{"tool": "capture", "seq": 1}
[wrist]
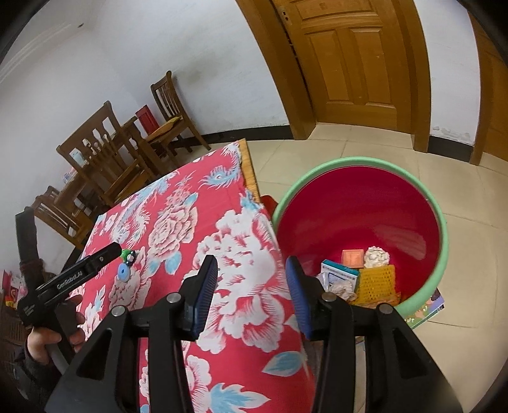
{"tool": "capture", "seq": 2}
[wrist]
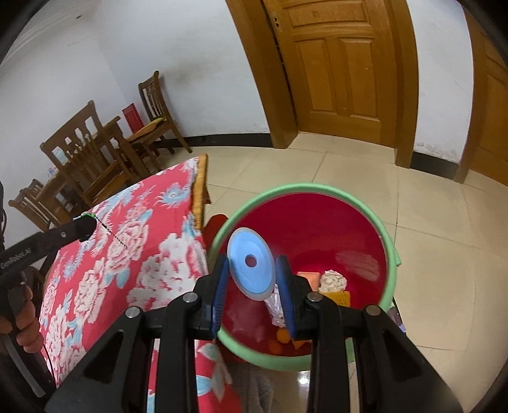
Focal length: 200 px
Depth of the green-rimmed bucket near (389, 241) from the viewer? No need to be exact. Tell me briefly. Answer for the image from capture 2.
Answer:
180 mm.
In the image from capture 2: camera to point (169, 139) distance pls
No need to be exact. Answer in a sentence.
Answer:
I'd estimate 2002 mm.
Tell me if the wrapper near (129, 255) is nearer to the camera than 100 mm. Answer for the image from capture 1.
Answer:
no
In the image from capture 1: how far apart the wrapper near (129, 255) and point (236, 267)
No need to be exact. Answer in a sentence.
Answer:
It comes to 215 mm.
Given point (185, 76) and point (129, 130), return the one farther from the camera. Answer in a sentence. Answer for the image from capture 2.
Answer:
My answer is point (129, 130).
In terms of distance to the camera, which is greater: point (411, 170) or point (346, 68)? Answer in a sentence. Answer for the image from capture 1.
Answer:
The more distant is point (346, 68).
